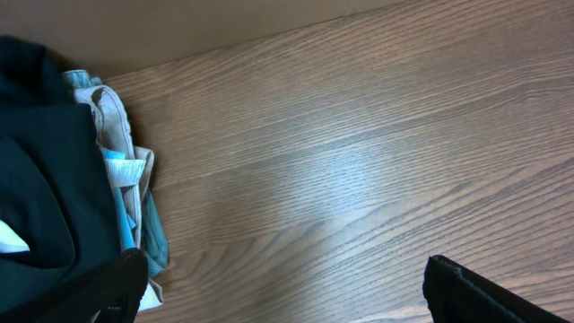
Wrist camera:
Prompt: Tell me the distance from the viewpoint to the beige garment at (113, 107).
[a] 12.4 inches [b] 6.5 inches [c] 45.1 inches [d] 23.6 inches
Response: a

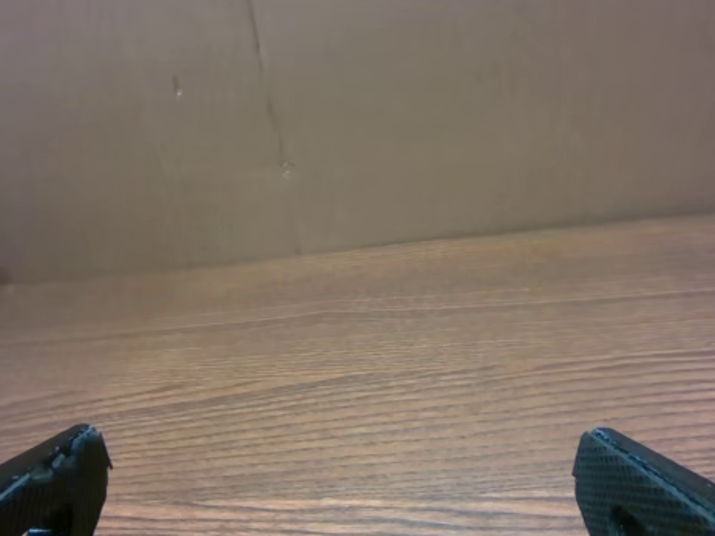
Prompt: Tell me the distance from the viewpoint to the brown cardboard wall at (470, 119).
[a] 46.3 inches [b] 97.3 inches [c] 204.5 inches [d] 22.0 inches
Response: d

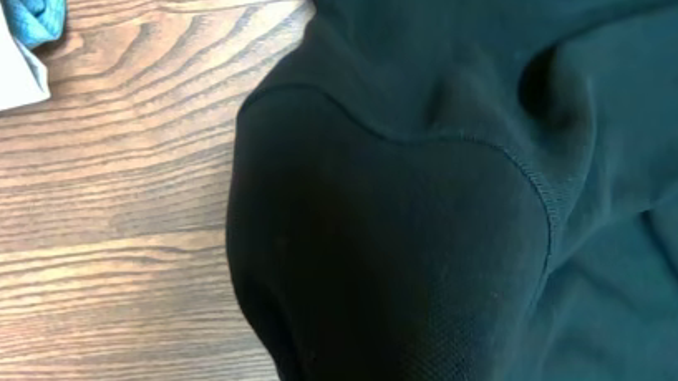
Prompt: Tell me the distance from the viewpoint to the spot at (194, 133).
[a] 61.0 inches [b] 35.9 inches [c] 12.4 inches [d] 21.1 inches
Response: c

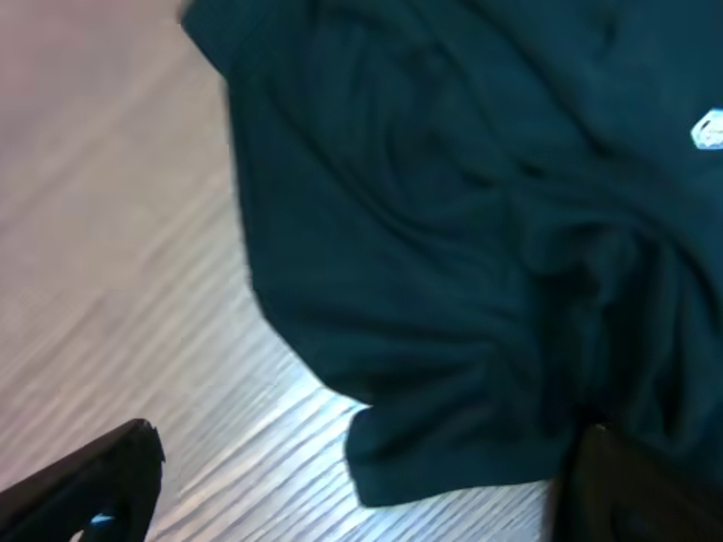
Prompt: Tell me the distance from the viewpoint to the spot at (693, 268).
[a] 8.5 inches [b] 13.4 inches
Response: a

